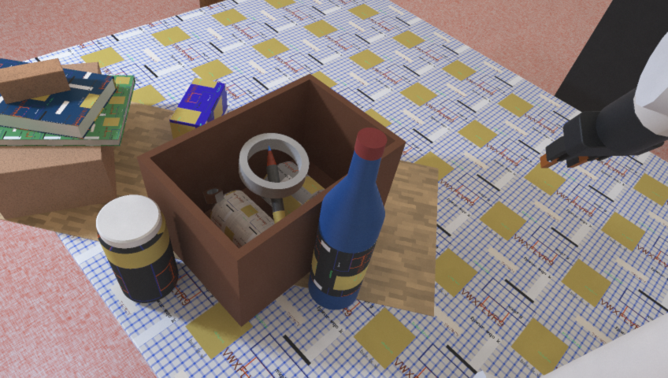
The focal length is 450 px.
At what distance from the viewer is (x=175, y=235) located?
0.623 metres

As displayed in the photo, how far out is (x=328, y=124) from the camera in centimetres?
74.1

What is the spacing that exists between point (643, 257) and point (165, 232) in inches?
30.93

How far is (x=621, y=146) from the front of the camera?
0.536 metres

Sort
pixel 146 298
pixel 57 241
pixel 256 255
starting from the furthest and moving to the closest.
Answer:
pixel 57 241, pixel 146 298, pixel 256 255

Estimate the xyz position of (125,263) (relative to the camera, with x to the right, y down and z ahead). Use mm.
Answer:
(-248, 88, 539)

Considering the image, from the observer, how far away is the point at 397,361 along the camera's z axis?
0.614m

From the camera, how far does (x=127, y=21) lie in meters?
2.159

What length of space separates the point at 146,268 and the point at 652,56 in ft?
1.995

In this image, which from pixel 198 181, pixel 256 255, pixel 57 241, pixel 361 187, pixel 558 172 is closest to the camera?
pixel 361 187

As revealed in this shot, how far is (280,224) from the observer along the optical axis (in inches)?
20.75

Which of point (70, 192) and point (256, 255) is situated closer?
point (256, 255)

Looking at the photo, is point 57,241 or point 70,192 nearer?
point 70,192

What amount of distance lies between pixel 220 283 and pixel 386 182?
11.20 inches

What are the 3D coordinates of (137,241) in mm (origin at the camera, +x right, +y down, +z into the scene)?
(-224, 60, 518)

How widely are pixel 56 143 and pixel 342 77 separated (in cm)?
58.8

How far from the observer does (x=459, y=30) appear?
2518 millimetres

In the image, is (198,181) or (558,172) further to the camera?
(558,172)

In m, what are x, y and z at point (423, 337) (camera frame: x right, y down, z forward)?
(0.127, 0.210, 0.642)

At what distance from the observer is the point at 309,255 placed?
25.21 inches

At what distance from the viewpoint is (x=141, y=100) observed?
888 mm

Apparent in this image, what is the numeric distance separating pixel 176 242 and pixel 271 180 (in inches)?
6.27

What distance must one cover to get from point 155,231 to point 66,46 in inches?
72.97
